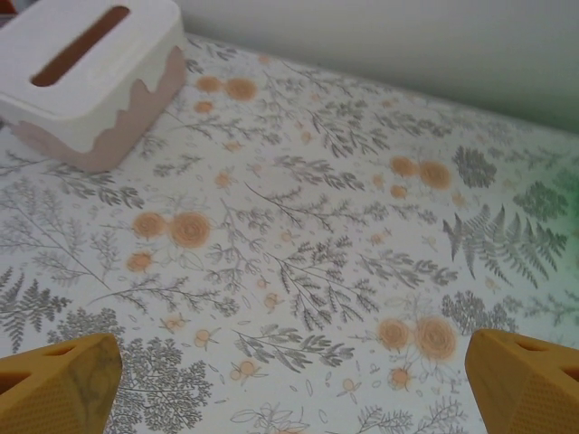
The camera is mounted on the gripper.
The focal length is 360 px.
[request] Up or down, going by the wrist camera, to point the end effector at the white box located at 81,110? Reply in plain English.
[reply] Up from the camera's view.
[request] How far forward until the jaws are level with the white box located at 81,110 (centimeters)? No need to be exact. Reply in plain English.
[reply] Around 24 cm to go.
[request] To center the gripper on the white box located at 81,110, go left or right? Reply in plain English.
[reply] Left, no doubt.
